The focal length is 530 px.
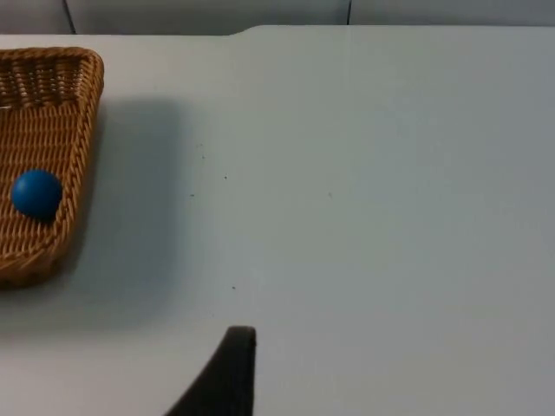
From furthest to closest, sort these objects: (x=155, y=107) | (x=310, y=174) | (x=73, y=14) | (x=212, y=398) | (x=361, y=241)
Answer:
(x=73, y=14) > (x=155, y=107) > (x=310, y=174) > (x=361, y=241) > (x=212, y=398)

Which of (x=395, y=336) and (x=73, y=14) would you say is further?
(x=73, y=14)

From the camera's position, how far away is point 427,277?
468 millimetres

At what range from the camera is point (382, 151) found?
57.8 centimetres

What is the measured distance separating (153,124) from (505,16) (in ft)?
1.774

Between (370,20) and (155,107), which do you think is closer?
(155,107)

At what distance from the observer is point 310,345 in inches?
16.75

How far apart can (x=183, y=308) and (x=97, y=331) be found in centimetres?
7.1

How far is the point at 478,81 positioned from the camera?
660 mm

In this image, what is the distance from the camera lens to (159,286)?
18.27 inches

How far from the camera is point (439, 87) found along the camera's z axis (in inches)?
25.75

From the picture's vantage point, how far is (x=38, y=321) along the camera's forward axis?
1.452 ft

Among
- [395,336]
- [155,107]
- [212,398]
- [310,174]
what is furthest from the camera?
[155,107]

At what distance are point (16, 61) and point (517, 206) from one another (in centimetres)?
54.9

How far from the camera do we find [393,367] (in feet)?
1.353

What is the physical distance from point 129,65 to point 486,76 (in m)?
0.455

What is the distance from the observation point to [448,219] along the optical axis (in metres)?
0.512

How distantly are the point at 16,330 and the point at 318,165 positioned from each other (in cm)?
32.5

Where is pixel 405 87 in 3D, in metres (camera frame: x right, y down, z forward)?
(0.159, -0.167, 0.655)

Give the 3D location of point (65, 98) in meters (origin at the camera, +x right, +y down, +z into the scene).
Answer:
(-0.242, -0.144, 0.612)

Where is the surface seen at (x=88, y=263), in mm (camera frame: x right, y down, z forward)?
(-170, 37, 481)

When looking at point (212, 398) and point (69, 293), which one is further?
point (69, 293)

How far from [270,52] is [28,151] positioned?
13.07 inches
